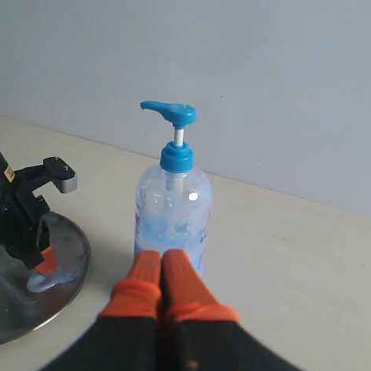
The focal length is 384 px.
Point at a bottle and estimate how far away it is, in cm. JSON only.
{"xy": [172, 204], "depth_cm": 40.6}
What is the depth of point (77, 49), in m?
0.799
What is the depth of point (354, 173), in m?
0.668
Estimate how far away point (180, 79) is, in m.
0.729
